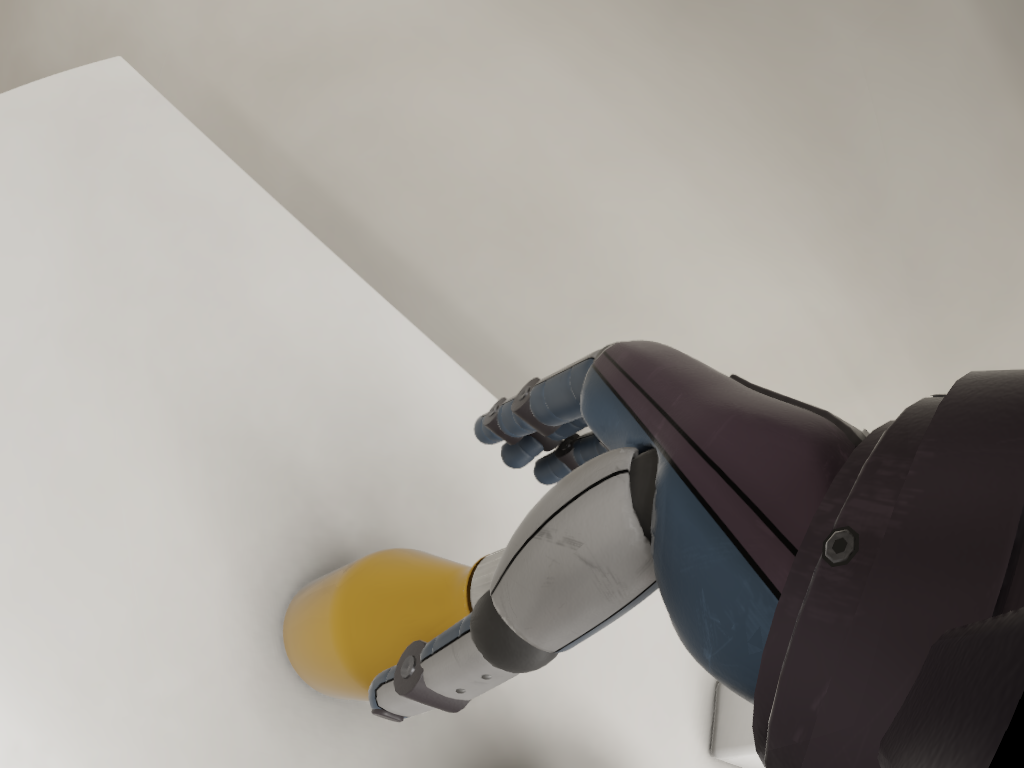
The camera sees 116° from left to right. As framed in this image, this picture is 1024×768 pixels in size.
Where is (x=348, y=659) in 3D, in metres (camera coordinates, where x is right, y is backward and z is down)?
(-0.063, -0.168, 0.106)

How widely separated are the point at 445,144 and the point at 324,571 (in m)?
0.44

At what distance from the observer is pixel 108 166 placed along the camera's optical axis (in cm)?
26.0

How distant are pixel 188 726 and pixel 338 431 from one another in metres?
0.20

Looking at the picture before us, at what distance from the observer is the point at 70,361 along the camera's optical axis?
0.20 meters

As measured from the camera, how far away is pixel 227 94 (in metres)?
0.51

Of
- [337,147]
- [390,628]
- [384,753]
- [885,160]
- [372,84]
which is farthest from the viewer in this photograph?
[337,147]

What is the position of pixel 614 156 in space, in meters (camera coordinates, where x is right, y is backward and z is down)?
(0.103, -0.467, -0.229)

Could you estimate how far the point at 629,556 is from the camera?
2.85 inches

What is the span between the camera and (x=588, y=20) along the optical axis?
38.7 cm

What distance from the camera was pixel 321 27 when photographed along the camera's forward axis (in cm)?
44.0

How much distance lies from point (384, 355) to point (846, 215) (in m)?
0.47

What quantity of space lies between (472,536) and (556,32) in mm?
452

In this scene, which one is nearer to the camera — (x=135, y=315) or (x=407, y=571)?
(x=407, y=571)

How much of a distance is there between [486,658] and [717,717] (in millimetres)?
472

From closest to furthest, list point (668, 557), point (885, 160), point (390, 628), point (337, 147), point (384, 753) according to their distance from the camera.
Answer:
point (668, 557)
point (390, 628)
point (384, 753)
point (885, 160)
point (337, 147)

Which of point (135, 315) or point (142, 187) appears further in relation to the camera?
point (142, 187)

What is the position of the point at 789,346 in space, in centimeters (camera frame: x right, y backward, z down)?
(32.8, -53.6, -4.4)

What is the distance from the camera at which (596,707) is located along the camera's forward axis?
12.93 inches

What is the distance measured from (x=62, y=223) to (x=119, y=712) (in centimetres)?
28.5

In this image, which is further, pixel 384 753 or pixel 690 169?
pixel 690 169

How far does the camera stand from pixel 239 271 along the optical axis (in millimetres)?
309

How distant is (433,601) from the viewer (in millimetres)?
161
